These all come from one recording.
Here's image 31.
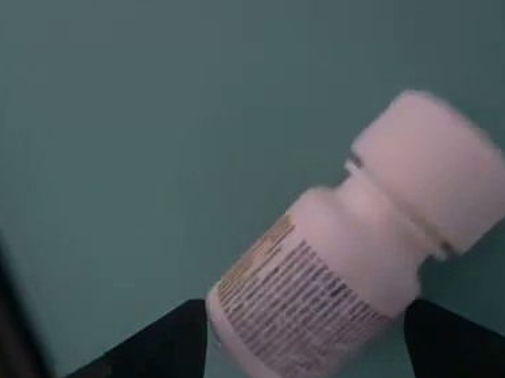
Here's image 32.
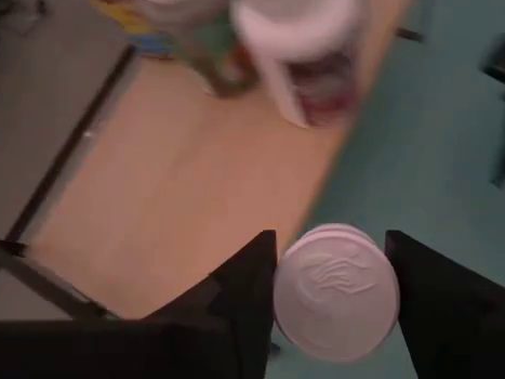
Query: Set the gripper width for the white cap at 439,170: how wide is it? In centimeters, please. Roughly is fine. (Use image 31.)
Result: Roughly 2 cm.
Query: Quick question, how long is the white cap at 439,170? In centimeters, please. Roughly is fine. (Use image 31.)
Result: That's around 3 cm.
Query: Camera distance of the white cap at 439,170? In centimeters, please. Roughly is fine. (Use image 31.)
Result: Estimated at 8 cm.
